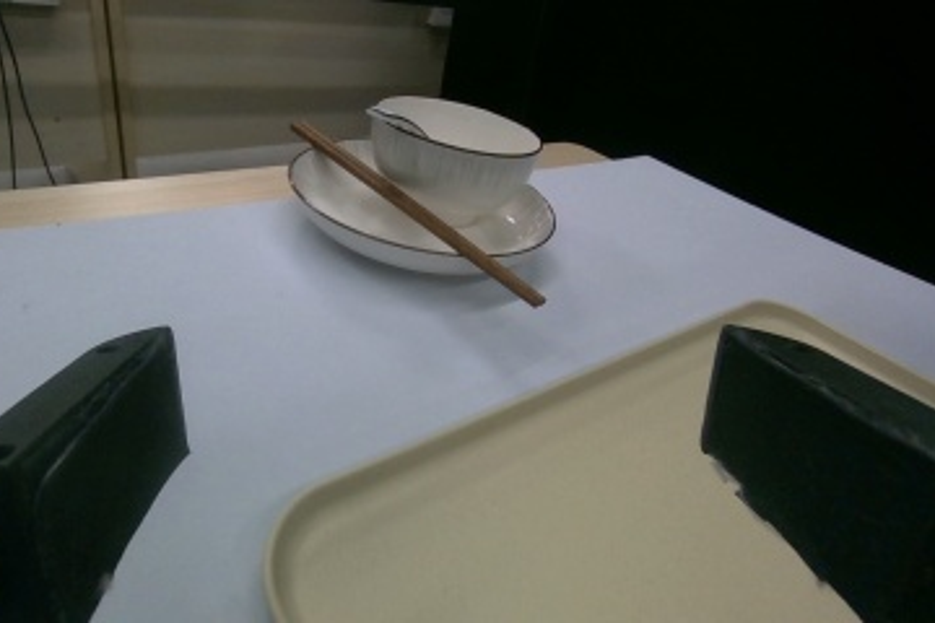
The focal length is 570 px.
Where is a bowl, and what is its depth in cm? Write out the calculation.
Pixel: (453, 151)
Opposite edges: (373, 131), (521, 187)
Span in pixels = √((521 - 373)² + (187 - 131)²) = 158 px
Actual span ≈ 10.0 cm
Distance from the camera = focal length × actual span / span in pixels = 570 × 10.0 / 158 = 36.1 cm
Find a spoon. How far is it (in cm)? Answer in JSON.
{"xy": [403, 125], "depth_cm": 32.9}
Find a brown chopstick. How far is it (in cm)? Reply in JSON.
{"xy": [377, 183], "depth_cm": 35.6}
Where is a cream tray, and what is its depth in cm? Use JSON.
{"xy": [559, 512], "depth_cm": 21.7}
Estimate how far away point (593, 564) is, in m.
0.201
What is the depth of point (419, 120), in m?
0.409
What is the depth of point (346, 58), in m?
1.574
